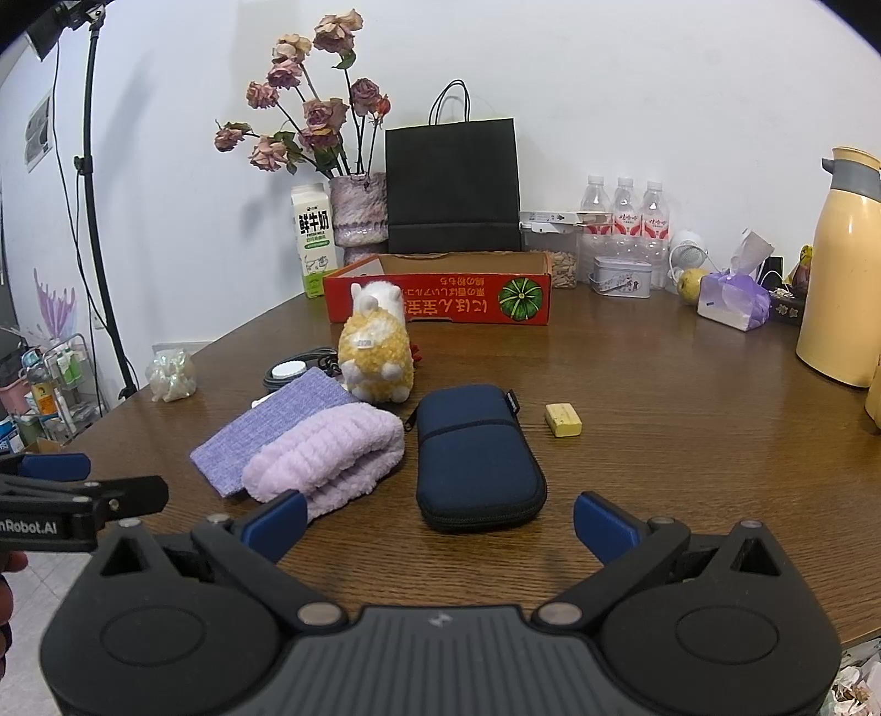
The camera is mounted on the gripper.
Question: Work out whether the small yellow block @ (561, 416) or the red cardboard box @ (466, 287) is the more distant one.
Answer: the red cardboard box

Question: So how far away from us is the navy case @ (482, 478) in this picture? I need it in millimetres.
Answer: 224 mm

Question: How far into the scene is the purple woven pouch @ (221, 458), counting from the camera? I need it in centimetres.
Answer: 28.3 cm

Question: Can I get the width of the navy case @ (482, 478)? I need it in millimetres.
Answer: 68 mm

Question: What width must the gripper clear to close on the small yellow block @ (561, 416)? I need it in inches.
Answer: 1.0 in

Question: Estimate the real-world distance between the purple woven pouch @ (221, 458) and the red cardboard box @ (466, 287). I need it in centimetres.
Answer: 37.4 cm

